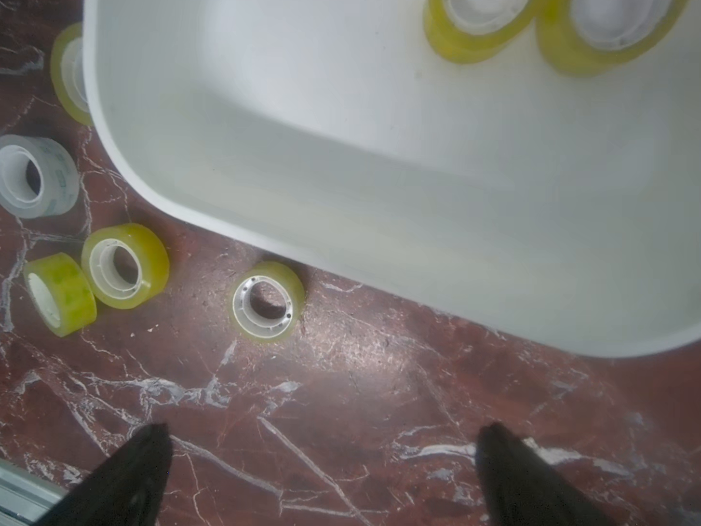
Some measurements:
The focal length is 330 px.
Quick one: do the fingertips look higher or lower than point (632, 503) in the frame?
Higher
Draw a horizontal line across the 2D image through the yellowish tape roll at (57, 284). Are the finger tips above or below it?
Below
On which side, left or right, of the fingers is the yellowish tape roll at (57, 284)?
Left
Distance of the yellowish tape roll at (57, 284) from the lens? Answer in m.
About 0.195 m
